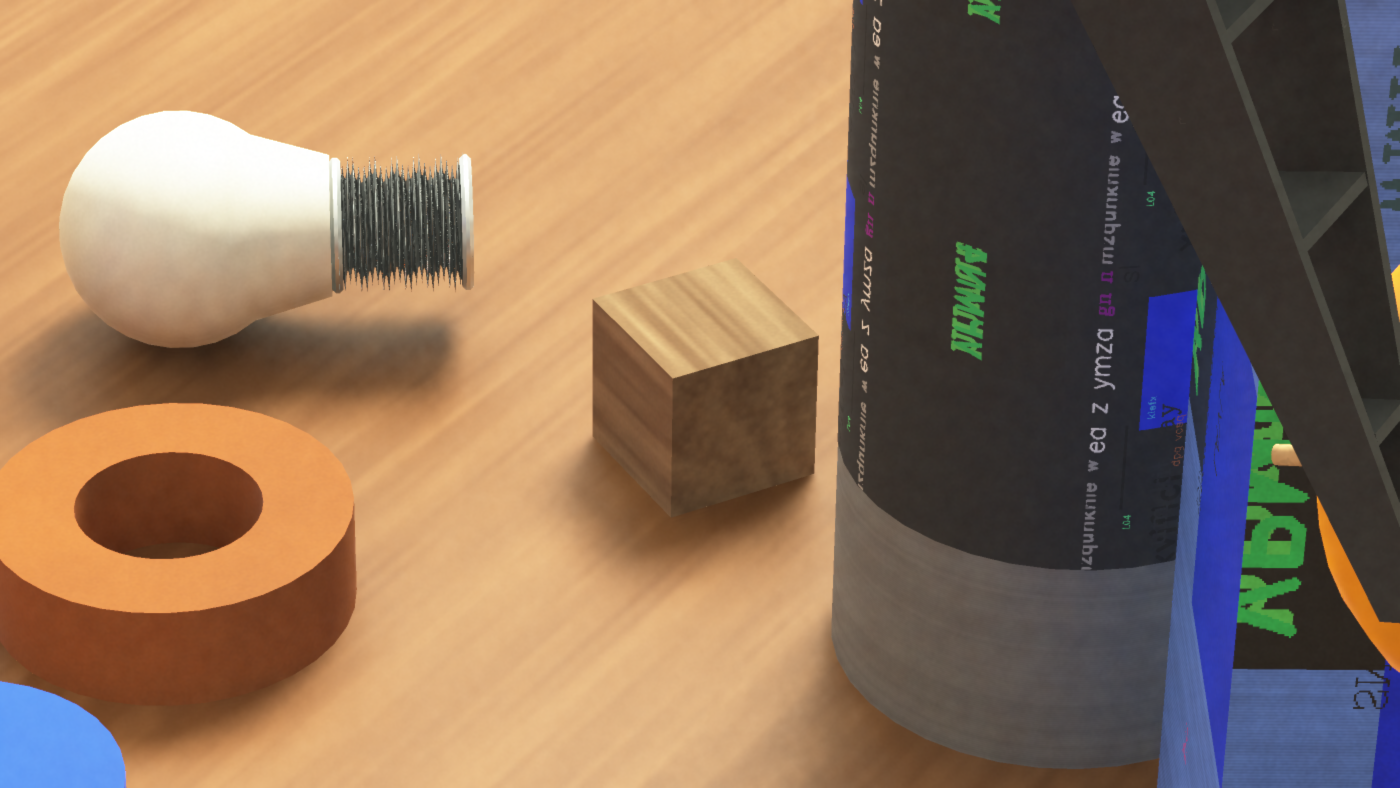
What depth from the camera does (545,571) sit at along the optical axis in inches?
33.66

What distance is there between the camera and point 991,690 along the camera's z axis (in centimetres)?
80.4

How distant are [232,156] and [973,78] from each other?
194 mm

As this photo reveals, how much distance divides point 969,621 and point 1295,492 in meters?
0.122

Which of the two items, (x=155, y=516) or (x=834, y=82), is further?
(x=834, y=82)

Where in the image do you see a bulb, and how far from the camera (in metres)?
[244, 227], 0.889 metres

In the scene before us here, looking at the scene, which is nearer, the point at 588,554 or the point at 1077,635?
the point at 1077,635

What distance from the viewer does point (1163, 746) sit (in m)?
0.794

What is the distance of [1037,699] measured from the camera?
803 millimetres

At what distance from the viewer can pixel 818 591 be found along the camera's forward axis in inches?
33.51

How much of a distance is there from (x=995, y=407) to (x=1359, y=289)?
0.830 ft

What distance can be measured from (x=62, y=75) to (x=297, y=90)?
48 millimetres

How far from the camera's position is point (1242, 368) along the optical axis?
69.4 cm

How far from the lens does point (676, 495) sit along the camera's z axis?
2.845ft

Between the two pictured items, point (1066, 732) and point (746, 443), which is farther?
point (746, 443)

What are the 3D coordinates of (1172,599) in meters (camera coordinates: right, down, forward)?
(0.075, 0.033, 0.782)

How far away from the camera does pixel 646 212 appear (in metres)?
0.956

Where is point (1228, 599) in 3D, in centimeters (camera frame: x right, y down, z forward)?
(7.6, 2.9, 70.8)
